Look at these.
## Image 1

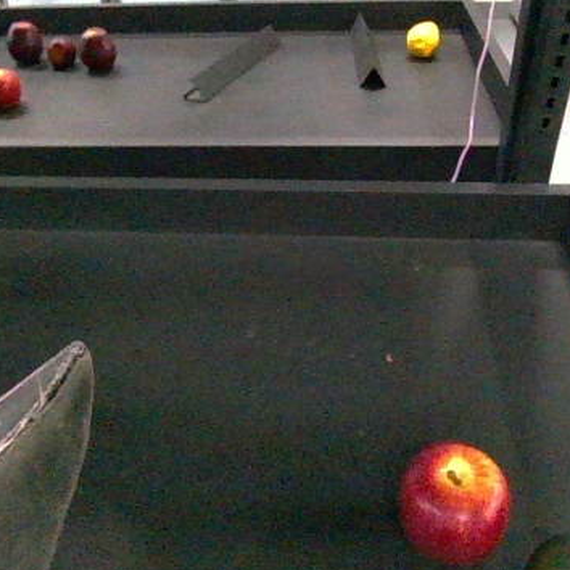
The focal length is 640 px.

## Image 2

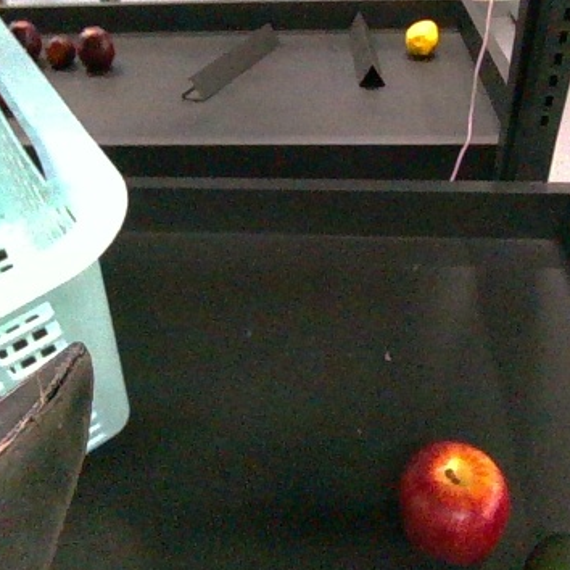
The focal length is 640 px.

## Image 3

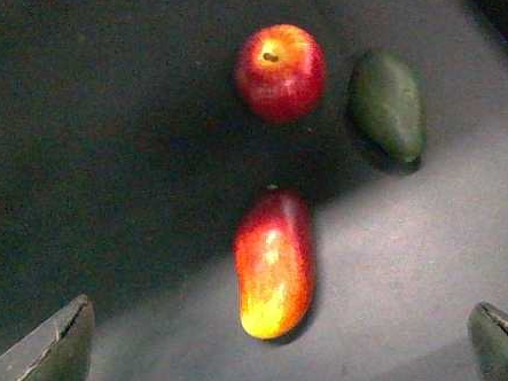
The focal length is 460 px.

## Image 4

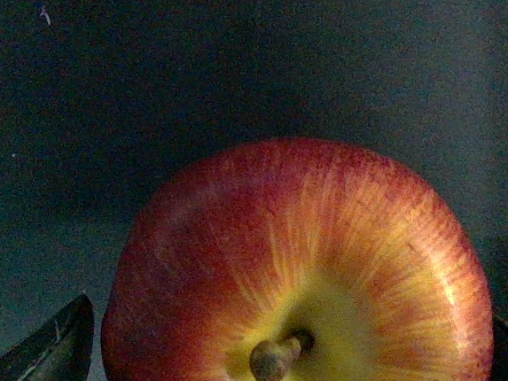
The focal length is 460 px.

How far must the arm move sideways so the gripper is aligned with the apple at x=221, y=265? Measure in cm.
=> left 1.1
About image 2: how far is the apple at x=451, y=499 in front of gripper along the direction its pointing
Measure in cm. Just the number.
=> 21.3
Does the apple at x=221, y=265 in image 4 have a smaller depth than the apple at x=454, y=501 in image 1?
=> yes
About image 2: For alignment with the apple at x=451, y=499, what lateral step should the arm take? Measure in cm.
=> right 9.5
